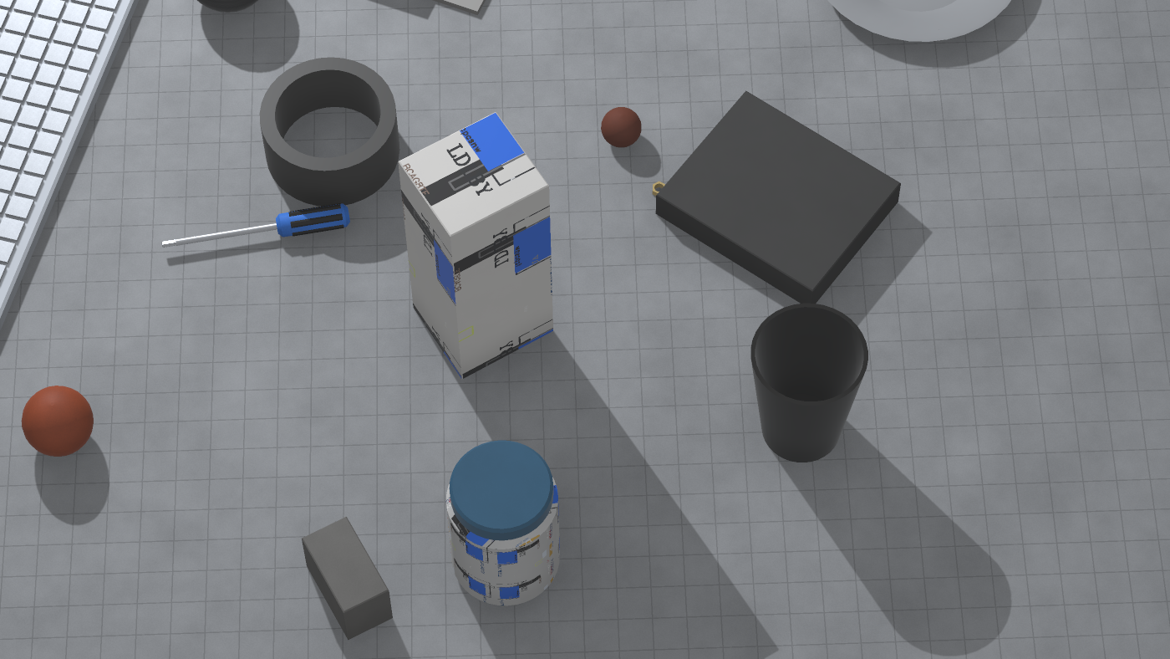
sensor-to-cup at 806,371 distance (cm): 218
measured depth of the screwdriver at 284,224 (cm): 225
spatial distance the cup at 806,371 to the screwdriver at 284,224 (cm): 39
